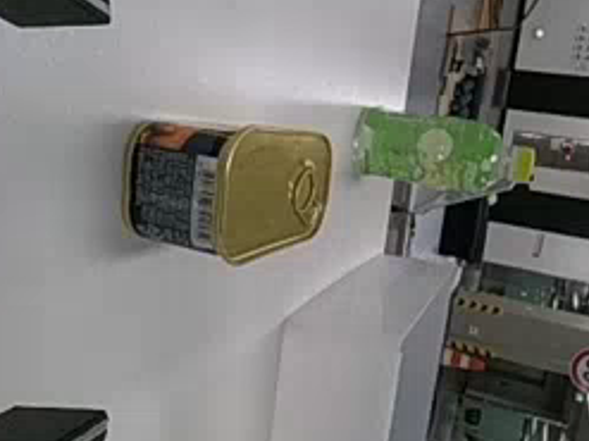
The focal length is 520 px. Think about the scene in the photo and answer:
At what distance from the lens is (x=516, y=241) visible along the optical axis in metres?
8.468

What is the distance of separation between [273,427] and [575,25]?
8821mm

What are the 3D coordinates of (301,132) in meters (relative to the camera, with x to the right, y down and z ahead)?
(0.004, -0.043, 0.251)

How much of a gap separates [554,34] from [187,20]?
889.1cm

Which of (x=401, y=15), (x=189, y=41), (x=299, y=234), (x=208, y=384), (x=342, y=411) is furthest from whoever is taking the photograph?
(x=401, y=15)

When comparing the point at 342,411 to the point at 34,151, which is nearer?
the point at 34,151

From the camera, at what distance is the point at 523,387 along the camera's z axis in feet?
27.449

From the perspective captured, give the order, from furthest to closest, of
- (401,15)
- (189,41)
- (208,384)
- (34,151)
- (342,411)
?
(401,15) → (342,411) → (208,384) → (189,41) → (34,151)

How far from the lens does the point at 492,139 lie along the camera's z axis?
1.359ft

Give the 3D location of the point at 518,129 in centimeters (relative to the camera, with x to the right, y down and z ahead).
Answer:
(372.1, -151.0, 816.0)

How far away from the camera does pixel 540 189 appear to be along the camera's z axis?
321.35 inches

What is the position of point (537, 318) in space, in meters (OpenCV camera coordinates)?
(3.512, 1.419, 7.073)

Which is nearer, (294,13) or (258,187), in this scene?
(258,187)

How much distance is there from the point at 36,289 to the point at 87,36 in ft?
0.298

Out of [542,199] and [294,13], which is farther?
[542,199]

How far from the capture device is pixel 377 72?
1.581ft

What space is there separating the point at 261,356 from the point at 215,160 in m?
0.205

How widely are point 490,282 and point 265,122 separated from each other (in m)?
9.221

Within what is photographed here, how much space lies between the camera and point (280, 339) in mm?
391

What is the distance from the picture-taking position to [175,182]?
0.208 m

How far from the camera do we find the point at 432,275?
0.526m

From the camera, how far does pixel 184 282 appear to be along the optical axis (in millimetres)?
272

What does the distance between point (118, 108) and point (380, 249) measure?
43.3cm
